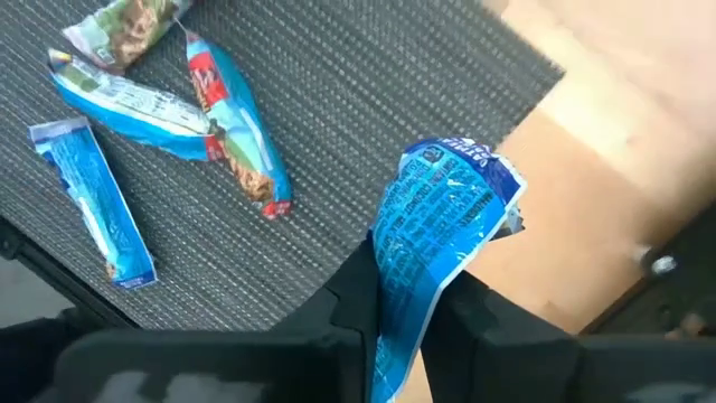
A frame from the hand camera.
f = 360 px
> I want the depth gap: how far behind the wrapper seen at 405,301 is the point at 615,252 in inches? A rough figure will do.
7 inches
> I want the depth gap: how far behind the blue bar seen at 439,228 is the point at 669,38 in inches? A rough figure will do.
6 inches
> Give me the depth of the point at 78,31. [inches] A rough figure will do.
10 inches
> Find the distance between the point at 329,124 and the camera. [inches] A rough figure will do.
10 inches
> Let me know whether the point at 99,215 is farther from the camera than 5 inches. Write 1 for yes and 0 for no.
1
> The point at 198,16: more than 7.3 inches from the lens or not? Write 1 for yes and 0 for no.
1
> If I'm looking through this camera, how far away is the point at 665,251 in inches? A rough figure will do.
9 inches
